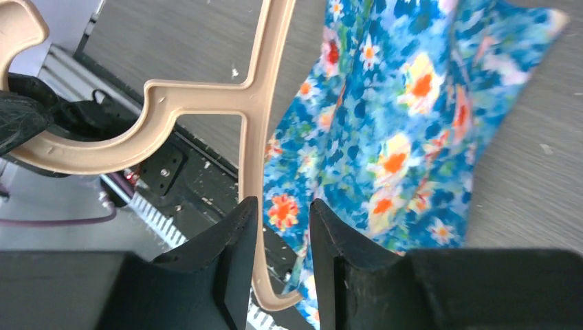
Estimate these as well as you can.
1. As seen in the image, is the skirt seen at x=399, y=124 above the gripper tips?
yes
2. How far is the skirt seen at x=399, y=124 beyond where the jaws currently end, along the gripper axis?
7.1 cm
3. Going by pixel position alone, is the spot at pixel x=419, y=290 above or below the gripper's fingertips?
below
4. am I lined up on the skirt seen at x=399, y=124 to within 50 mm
no
